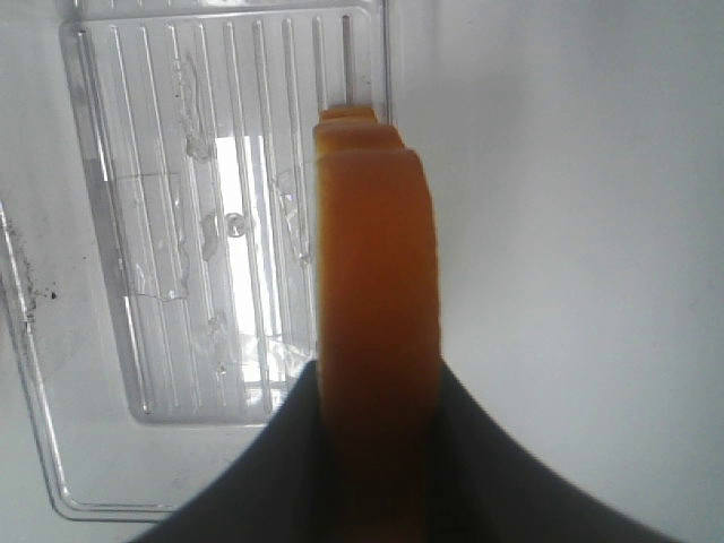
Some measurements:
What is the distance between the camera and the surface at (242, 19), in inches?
~8.3 inches.
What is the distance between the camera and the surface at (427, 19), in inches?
~8.1 inches.
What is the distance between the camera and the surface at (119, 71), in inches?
~8.6 inches.
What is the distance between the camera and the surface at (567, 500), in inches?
~2.7 inches.
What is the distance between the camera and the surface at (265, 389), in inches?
~10.0 inches.
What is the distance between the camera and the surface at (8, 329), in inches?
~10.0 inches.
